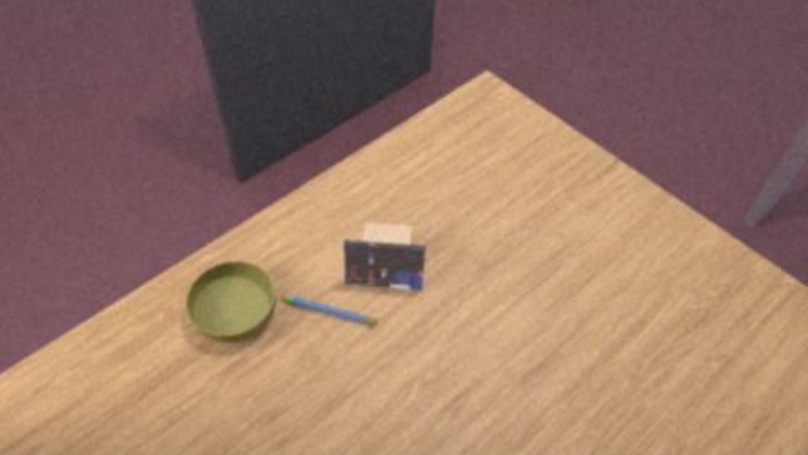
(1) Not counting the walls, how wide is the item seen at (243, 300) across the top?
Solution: around 11.1 centimetres
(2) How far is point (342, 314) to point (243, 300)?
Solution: around 13.6 centimetres
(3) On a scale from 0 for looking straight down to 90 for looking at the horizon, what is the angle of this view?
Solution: around 38 degrees
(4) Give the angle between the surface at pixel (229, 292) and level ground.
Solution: around 0 degrees
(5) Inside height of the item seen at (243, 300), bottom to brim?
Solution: around 2.5 centimetres
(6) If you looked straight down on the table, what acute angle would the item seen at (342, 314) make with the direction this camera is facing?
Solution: around 75 degrees
